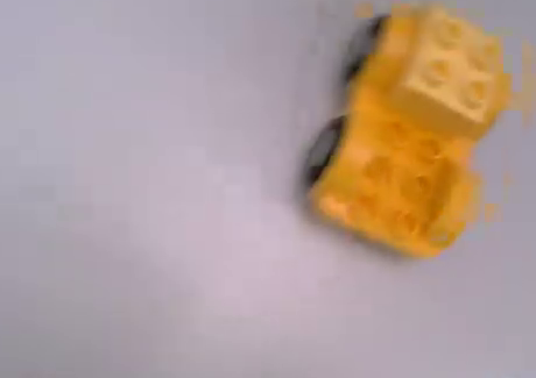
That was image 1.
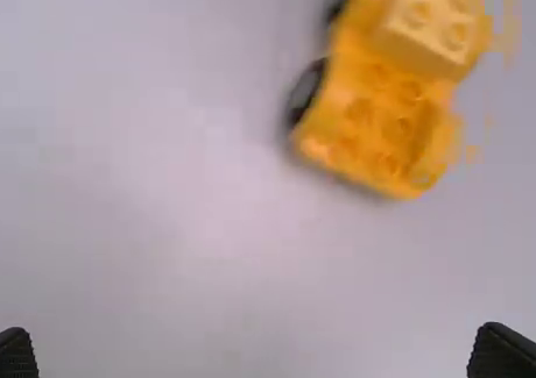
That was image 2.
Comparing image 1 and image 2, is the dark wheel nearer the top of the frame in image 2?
yes
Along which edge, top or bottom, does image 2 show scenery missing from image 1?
bottom
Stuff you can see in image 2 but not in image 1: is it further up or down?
down
